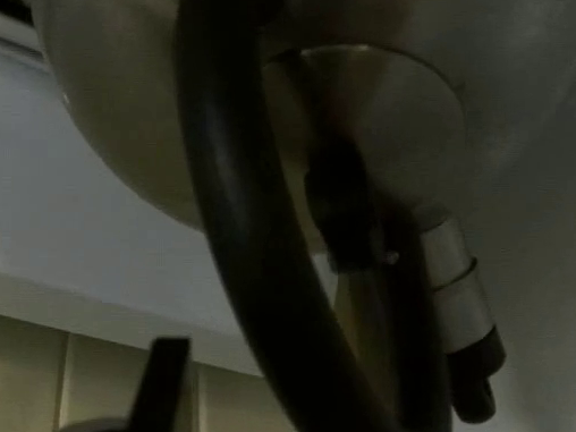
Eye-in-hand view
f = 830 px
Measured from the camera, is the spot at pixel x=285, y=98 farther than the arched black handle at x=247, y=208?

Yes

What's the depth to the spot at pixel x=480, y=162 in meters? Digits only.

0.263

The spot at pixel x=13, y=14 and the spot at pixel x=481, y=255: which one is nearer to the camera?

spot at pixel x=13, y=14

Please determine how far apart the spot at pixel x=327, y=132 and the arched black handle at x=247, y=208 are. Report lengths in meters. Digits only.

0.083

